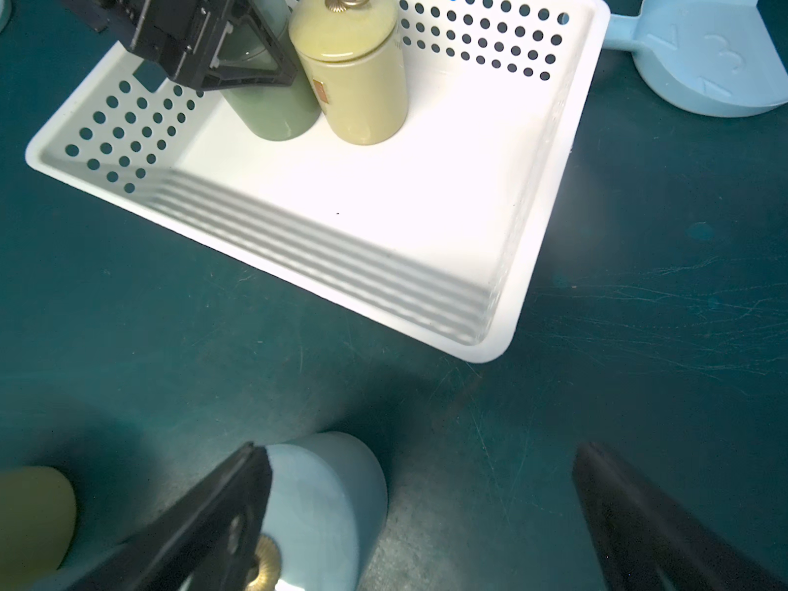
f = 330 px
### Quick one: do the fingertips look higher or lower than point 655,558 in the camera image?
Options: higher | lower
higher

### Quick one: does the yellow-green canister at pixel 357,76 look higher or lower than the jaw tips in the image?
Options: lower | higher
higher

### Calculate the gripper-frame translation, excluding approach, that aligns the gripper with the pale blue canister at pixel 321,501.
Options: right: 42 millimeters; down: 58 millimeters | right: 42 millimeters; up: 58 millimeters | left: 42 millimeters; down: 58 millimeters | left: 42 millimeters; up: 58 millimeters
left: 42 millimeters; down: 58 millimeters

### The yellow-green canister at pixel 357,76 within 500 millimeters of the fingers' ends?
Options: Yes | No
Yes

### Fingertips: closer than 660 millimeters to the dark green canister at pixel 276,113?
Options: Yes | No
Yes

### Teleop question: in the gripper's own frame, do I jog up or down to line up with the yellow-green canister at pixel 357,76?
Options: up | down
up

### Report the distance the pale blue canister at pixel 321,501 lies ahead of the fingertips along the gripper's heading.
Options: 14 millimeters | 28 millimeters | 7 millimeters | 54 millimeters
28 millimeters

